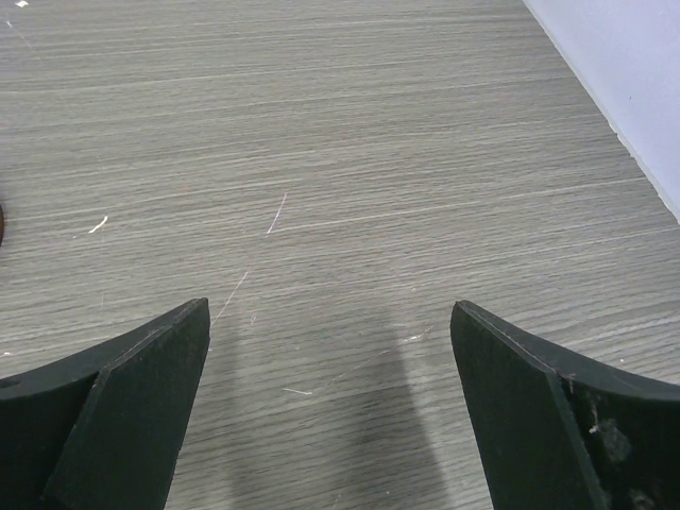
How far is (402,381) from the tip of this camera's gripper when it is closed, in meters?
0.063

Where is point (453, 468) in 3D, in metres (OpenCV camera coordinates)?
(0.049, 0.087, 0.172)

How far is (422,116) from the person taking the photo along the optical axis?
10.75 inches

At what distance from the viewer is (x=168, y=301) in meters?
0.198

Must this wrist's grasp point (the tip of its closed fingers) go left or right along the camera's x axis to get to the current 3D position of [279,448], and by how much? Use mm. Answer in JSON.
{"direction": "left", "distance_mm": 20}

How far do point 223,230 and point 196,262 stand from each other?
23 millimetres

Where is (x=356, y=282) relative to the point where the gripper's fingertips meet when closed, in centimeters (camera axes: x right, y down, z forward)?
(1.3, -0.7, 6.1)

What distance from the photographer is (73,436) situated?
2.90 inches

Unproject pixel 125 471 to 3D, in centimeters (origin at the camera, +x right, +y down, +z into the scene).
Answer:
(-4.6, 4.7, 9.2)

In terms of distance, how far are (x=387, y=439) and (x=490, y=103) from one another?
0.230 meters

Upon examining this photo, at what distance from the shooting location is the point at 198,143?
0.808 feet

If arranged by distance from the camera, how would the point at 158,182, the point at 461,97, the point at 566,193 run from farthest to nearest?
the point at 461,97
the point at 566,193
the point at 158,182

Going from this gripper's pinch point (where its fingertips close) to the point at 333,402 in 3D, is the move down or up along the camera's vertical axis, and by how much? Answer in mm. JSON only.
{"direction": "down", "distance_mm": 44}

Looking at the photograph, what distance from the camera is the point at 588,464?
0.070 m

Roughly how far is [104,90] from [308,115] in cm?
13.0

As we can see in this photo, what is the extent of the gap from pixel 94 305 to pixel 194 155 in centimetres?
10.0

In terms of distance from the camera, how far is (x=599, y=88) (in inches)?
13.03

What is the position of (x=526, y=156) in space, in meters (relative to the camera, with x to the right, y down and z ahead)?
(0.122, -0.065, 0.263)

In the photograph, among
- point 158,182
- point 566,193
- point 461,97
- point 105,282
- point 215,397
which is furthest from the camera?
point 461,97

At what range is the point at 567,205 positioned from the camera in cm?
24.6

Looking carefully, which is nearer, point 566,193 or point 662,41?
point 566,193

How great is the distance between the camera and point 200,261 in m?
0.209

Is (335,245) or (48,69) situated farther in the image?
(48,69)

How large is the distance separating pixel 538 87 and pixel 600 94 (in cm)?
7.2

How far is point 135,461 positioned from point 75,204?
17.1cm

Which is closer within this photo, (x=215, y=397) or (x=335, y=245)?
(x=215, y=397)

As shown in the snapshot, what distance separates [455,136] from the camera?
0.267 meters
